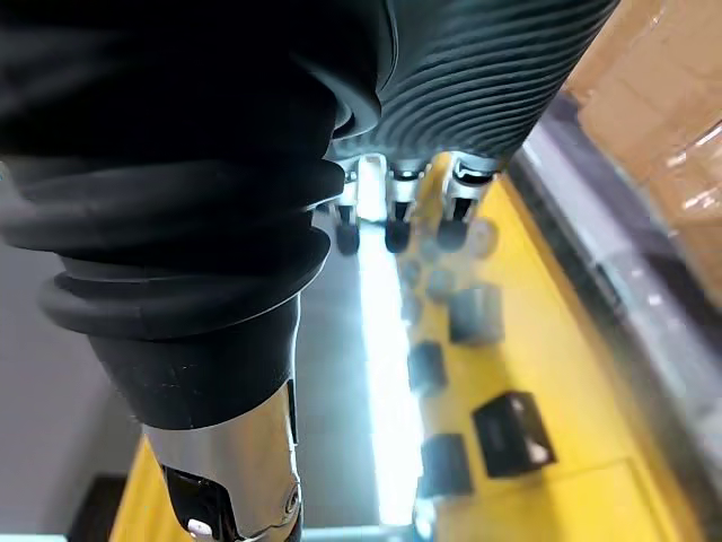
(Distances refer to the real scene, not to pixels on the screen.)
Query: Say how far pixel [524, 401] is from pixel [155, 329].
Result: 58.0 cm.
Query: Please tell me whether pixel [524, 401] or pixel [155, 329] is farther from the camera.
Result: Pixel [524, 401].
Query: Depth comparison between pixel [502, 320] and pixel [397, 55]: which is farther?
Result: Pixel [502, 320].
Query: Can you measure pixel [192, 410] to pixel [535, 72]?
Result: 10.1 cm.
Query: Depth reading at pixel [535, 72]?
Result: 7.6 cm.
Query: How far from the camera would you say pixel [574, 36] is?
Result: 6.9 cm.
Query: Is pixel [192, 410] at less than 3.2 cm from the camera?
Result: No.
Query: Not the pixel distance, the real one: how far is pixel [397, 55] from pixel [502, 320]?
Result: 59.3 cm.
